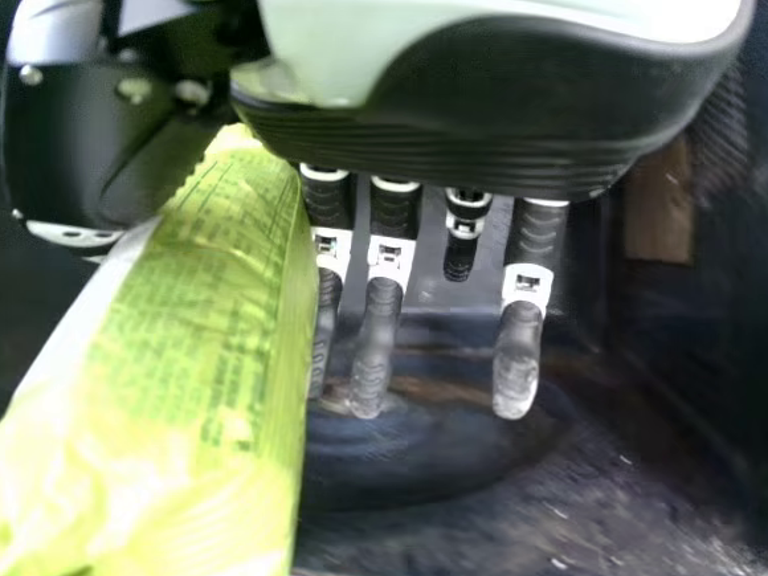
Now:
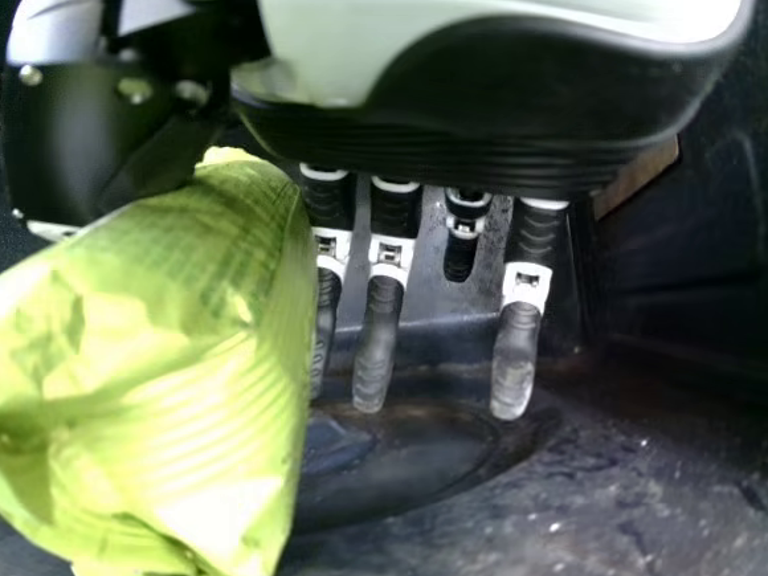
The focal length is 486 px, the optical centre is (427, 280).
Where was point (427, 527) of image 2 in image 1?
[488, 505]
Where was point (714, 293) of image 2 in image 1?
[693, 362]
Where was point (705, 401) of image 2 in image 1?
[675, 433]
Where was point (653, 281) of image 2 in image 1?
[658, 328]
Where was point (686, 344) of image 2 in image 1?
[671, 386]
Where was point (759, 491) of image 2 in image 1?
[679, 511]
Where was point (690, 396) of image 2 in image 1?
[667, 425]
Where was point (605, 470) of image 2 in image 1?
[596, 479]
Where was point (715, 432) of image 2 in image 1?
[672, 461]
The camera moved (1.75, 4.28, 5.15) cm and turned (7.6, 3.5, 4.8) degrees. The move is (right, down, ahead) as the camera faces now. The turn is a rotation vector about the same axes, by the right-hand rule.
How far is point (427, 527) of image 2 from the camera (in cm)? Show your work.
In image 1: (488, 505)
Lens distortion: too large to triangulate
Estimated depth ≈ 7.9 cm
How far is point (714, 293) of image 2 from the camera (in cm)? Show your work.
In image 1: (693, 362)
Lens distortion: too large to triangulate
Estimated depth ≈ 11.9 cm
